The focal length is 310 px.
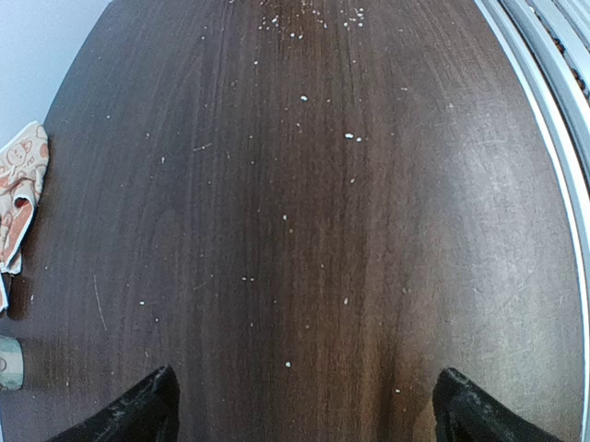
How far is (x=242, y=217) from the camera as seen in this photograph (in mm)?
200

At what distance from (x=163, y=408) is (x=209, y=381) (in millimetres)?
103

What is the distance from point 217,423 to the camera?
0.544 feet

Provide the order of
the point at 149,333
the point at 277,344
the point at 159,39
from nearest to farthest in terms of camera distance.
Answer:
1. the point at 277,344
2. the point at 149,333
3. the point at 159,39

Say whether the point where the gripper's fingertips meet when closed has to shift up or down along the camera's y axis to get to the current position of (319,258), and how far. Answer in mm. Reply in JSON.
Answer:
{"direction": "up", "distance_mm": 37}

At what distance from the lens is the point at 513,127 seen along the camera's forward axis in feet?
0.50

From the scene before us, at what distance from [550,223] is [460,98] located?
96 millimetres

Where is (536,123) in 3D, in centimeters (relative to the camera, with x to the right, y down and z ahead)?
(14.5, -6.6, 14.8)

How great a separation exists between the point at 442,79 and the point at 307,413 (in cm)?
22.4

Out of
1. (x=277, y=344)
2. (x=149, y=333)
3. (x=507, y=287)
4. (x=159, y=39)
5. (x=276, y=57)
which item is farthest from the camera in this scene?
(x=159, y=39)

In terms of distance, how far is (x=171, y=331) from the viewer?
195 millimetres

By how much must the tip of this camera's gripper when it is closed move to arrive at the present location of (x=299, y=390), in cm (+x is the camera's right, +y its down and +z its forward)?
(-0.3, 3.6, 6.3)

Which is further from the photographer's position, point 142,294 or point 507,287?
point 142,294

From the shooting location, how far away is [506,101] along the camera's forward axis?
158 millimetres

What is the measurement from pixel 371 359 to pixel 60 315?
0.31 meters

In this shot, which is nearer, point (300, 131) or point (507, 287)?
point (507, 287)

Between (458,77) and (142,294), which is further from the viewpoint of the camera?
(142,294)

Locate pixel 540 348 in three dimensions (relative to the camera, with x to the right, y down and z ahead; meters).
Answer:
(0.121, 0.060, 0.119)

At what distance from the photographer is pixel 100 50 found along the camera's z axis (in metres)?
0.42

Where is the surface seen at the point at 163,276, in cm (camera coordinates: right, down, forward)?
(-10.2, 3.4, 21.0)

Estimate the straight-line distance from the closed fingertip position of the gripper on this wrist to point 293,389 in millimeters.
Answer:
74

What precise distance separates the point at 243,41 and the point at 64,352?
0.36m

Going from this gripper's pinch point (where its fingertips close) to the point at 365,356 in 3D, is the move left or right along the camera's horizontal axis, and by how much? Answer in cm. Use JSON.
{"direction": "right", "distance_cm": 3.1}

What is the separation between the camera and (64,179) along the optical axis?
12.55 inches

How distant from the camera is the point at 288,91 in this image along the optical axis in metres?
0.22

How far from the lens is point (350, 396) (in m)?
0.15

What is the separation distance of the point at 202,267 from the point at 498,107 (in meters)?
0.22
